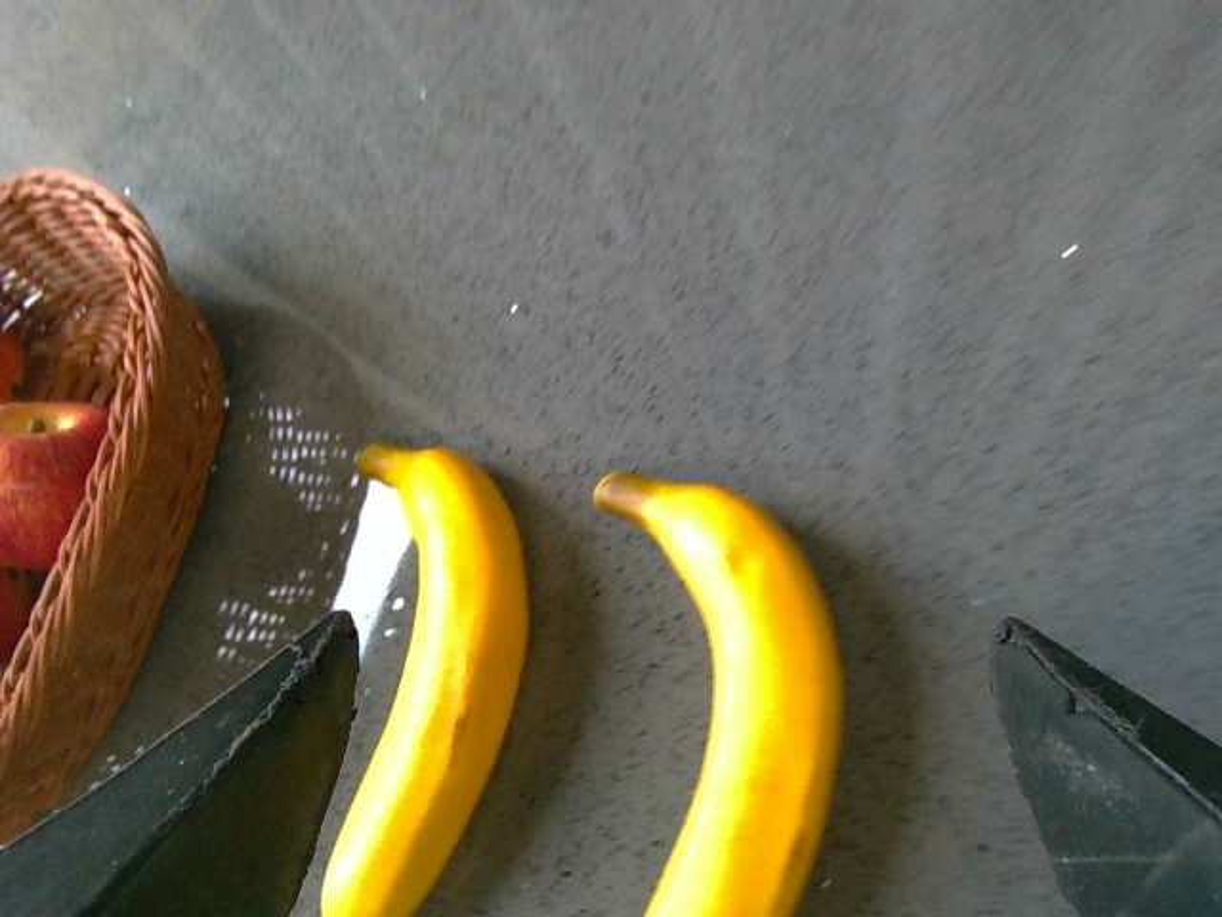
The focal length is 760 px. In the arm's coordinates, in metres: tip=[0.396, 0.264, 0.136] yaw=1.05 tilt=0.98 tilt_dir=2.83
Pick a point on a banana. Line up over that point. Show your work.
Banana: at (739, 860)
Spot straight below the gripper: (767, 733)
Gap right in the image ≈ -0.010 m
Gap up in the image ≈ -0.033 m
Image right, in the arm's axes = (cos(yaw), sin(yaw)) = (cos(1.05), sin(1.05)) = (0.498, 0.867)
Image up, in the arm's axes = (-sin(yaw), cos(yaw)) = (-0.867, 0.498)
Move = gap right × image right + gap up × image up = -0.010 × (0.498, 0.867) + (-0.033) × (-0.867, 0.498) = (0.024, -0.025) m
Target = tip + move = (0.396, 0.264) + (0.024, -0.025) = (0.420, 0.239) m
Length of the move = √(0.024² + (-0.025)²) = 0.035 m
Lined up already (within 0.02 m)? 0.035 ≥ 0.02, so no
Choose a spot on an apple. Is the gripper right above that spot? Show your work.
Apple: at (48, 438)
Spot straight below the gripper: (767, 733)
Gap right in the image ≈ -0.252 m
Gap up in the image ≈ 0.102 m
Image right, in the arm's axes = (cos(yaw), sin(yaw)) = (cos(1.05), sin(1.05)) = (0.498, 0.867)
Image up, in the arm's axes = (-sin(yaw), cos(yaw)) = (-0.867, 0.498)
Move = gap right × image right + gap up × image up = -0.252 × (0.498, 0.867) + 0.102 × (-0.867, 0.498) = (-0.214, -0.168) m
Target = tip + move = (0.396, 0.264) + (-0.214, -0.168) = (0.182, 0.096) m
Length of the move = √((-0.214)² + (-0.168)²) = 0.272 m
Lined up (within 0.02 m)? 0.272 ≥ 0.02, so no
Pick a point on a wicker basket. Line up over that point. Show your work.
Wicker basket: at (100, 316)
Spot straight below the gripper: (767, 733)
Gap right in the image ≈ -0.322 m
Gap up in the image ≈ 0.205 m
Image right, in the arm's axes = (cos(yaw), sin(yaw)) = (cos(1.05), sin(1.05)) = (0.498, 0.867)
Image up, in the arm's axes = (-sin(yaw), cos(yaw)) = (-0.867, 0.498)
Move = gap right × image right + gap up × image up = -0.322 × (0.498, 0.867) + 0.205 × (-0.867, 0.498) = (-0.338, -0.177) m
Target = tip + move = (0.396, 0.264) + (-0.338, -0.177) = (0.058, 0.087) m
Length of the move = √((-0.338)² + (-0.177)²) = 0.382 m
Lined up already (within 0.02 m)? 0.382 ≥ 0.02, so no
